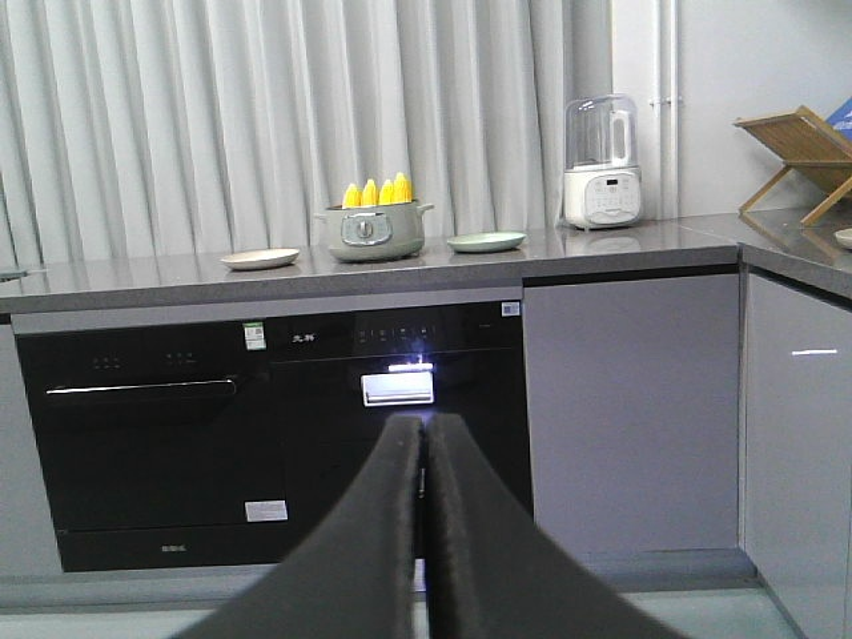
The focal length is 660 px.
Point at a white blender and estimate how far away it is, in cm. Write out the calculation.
Location: (602, 165)
Endpoints: (599, 97), (599, 226)
Size in pixels = 226 - 97 = 129 px
Actual size: about 35.7 cm
Depth = focal length * actual size / size in pixels = 660 * 35.7 / 129 = 182.7 cm
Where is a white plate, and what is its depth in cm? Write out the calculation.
Location: (501, 240)
Endpoints: (450, 245), (523, 239)
Size in pixels = sqrt((523 - 450)^2 + (245 - 239)^2) = 73 px
Actual size: about 17.7 cm
Depth = focal length * actual size / size in pixels = 660 * 17.7 / 73 = 160.0 cm
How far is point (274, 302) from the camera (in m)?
1.505
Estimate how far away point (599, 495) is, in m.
1.560
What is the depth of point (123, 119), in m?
2.077
